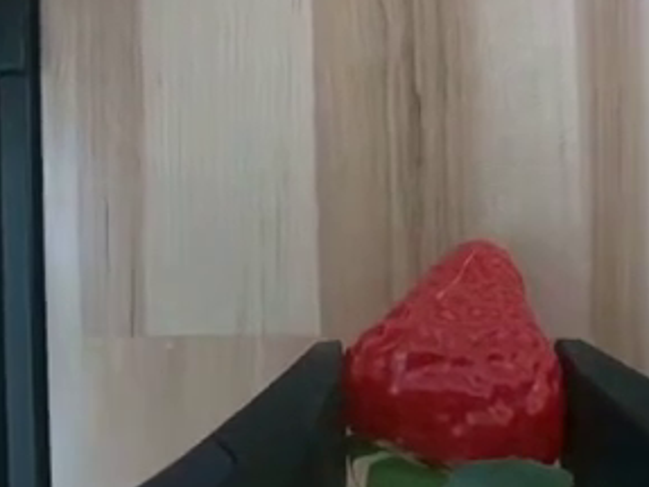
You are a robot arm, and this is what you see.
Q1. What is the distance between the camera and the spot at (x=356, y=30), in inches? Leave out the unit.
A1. 4.9

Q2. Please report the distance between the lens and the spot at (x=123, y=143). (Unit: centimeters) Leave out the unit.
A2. 13.7

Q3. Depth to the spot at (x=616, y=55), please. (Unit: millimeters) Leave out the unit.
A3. 110

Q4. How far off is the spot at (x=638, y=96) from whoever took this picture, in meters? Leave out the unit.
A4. 0.109

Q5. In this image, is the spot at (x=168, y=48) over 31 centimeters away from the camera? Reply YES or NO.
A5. NO.

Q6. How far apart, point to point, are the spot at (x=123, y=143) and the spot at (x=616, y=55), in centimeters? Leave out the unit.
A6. 8.6

